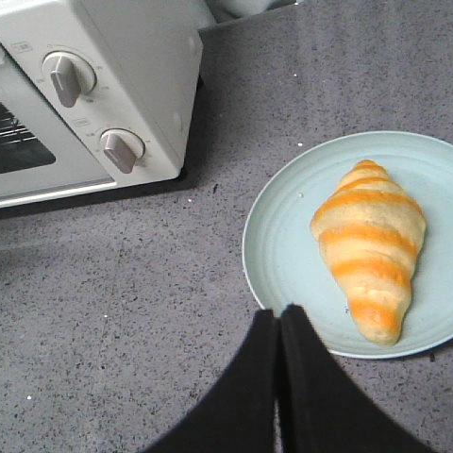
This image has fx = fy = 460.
Question: Tell me the width of the bread in the real world.
Answer: 7.4 centimetres

